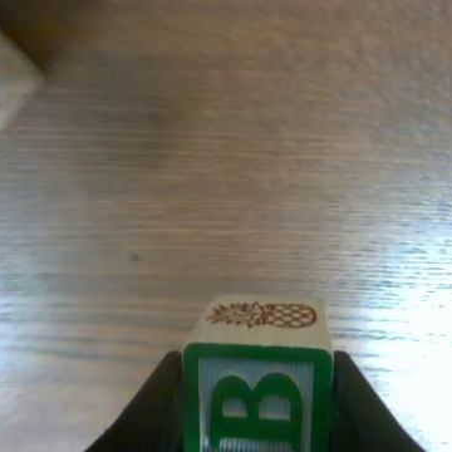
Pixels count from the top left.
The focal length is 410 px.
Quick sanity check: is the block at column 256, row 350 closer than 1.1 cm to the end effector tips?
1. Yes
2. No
2
